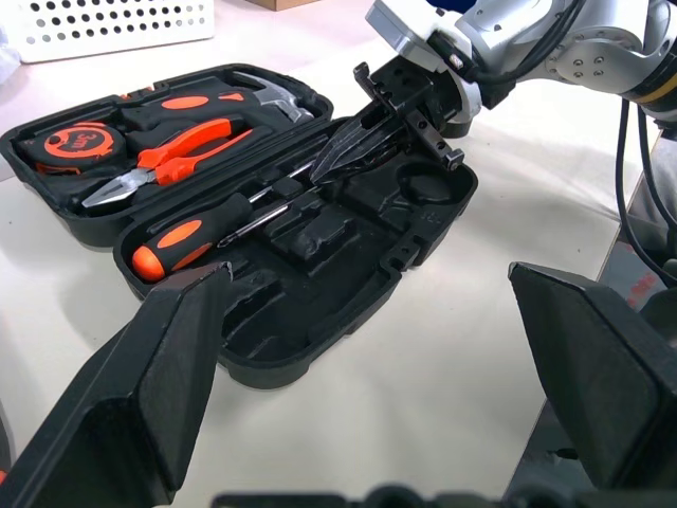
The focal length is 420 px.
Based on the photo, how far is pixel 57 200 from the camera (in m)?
0.250

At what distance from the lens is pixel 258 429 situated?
0.192 m

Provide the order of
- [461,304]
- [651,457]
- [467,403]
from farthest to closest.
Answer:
[461,304]
[467,403]
[651,457]

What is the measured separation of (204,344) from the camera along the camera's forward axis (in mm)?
84

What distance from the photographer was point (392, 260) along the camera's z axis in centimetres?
24.8

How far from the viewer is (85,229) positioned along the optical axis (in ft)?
0.803

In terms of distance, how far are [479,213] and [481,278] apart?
2.79 inches

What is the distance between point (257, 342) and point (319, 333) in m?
0.033

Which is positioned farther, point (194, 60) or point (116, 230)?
point (194, 60)

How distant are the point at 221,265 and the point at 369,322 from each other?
15.2 cm

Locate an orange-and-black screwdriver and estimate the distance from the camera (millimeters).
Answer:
(184, 241), 241 millimeters

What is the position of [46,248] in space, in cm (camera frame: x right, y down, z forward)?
(-17.6, -0.6, 24.9)

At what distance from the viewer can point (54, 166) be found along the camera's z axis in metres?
0.272

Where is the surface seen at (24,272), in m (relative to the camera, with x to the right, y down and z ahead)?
(-0.179, 0.009, 0.235)

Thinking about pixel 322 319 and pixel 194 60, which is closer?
pixel 322 319

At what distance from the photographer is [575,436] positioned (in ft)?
0.250

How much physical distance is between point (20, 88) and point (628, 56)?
49.5 centimetres

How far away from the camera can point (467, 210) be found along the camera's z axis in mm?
327
